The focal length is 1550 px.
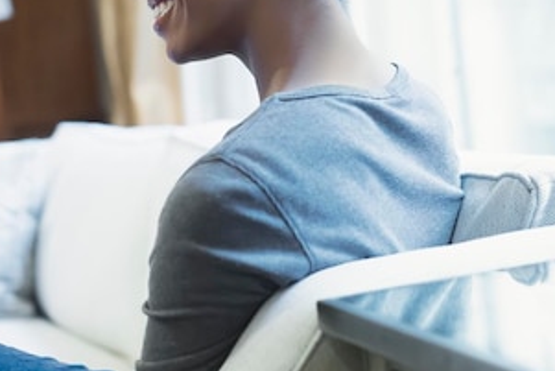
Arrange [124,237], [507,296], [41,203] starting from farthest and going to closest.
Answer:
[41,203]
[124,237]
[507,296]

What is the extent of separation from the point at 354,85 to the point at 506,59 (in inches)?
69.6

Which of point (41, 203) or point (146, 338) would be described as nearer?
point (146, 338)

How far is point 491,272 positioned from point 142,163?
1.27m

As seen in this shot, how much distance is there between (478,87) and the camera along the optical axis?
3.07 meters

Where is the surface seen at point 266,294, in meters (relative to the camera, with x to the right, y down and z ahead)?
(-0.01, 0.08, 1.18)

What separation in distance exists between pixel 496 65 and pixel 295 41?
5.73 feet

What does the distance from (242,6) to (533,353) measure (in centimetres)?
55

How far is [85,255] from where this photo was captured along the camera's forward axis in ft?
8.09

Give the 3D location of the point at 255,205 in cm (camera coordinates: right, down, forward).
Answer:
(-2, 1, 115)

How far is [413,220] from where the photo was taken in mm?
1377

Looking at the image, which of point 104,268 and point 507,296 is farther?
point 104,268

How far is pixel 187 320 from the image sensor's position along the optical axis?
3.82 ft

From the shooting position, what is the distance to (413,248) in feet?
4.51

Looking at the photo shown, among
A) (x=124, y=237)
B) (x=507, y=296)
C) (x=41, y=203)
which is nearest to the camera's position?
(x=507, y=296)

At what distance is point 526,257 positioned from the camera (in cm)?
125

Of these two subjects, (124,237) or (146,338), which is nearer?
(146,338)

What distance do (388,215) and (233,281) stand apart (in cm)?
21

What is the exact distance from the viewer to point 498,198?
1.43m

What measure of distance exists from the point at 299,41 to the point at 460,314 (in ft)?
1.35

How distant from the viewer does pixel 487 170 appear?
4.92 feet

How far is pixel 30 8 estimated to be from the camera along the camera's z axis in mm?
3794

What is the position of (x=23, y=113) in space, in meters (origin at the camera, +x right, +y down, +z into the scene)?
(-0.62, -0.17, 3.75)
